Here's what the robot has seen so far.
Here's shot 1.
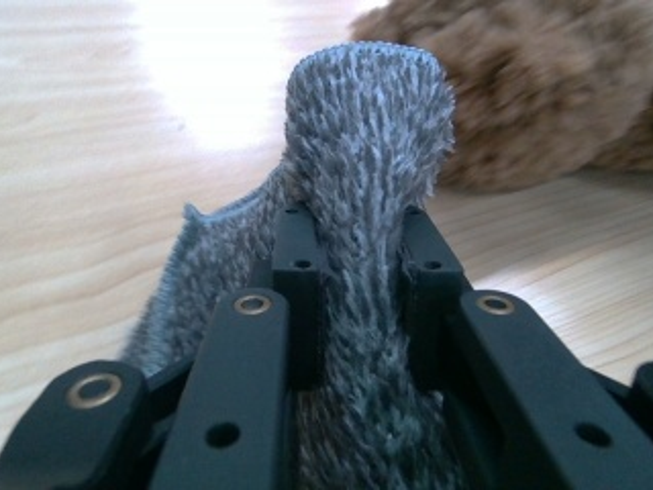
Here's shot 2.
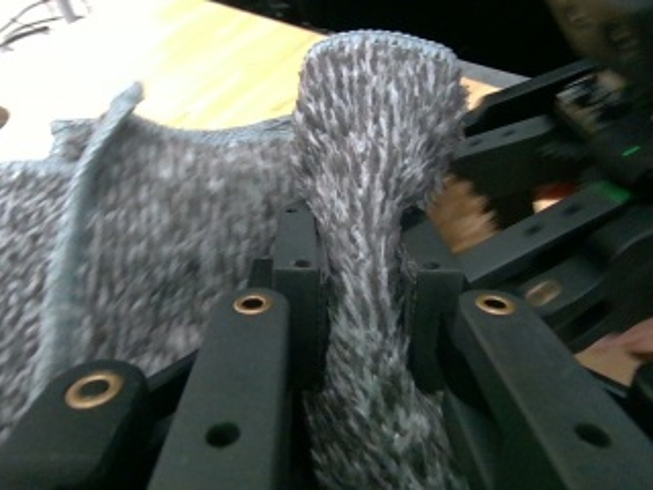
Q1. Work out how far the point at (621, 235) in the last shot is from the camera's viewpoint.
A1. Roughly 10 cm.

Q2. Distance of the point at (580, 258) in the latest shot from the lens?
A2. The camera is 11 cm from the point at (580, 258) in the latest shot.

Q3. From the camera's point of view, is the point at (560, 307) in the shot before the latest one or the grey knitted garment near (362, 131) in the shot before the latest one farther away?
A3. The point at (560, 307) in the shot before the latest one is deeper.

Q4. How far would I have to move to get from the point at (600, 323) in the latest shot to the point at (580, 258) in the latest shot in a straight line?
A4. Roughly 2 cm.

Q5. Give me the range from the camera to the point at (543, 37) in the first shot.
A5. Looks like 17 cm.

